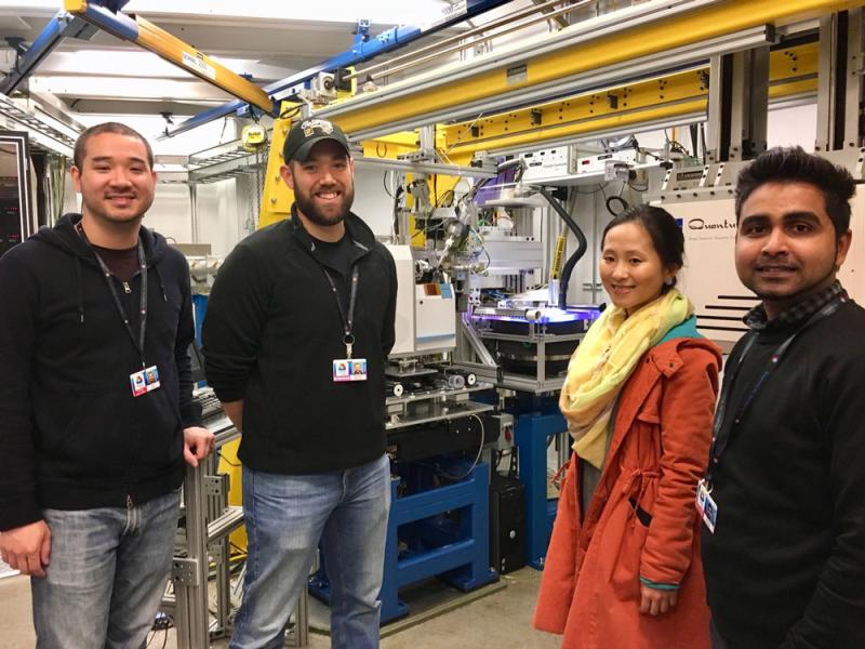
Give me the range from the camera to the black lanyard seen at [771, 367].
About 1.58 m
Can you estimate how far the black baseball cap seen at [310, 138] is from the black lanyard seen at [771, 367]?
About 1.10 m
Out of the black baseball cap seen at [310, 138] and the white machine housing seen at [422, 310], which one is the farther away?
The white machine housing
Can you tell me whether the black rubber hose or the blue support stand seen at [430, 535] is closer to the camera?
The blue support stand
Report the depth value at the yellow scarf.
About 1.92 m
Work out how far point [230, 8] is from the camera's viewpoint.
About 3.89 m
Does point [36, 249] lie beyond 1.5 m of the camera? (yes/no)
Yes
